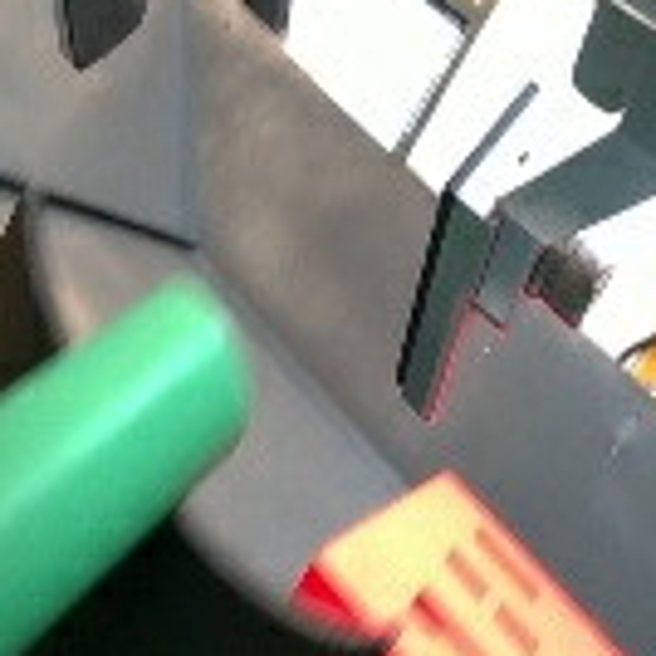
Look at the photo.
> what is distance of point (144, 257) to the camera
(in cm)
about 51.8 centimeters
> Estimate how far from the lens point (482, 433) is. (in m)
about 0.577 meters
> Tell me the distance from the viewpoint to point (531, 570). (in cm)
about 41.4 centimeters
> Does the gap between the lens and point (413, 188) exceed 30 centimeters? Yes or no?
yes
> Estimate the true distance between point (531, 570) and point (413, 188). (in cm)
about 26.9 centimeters
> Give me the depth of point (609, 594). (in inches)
about 21.4 inches
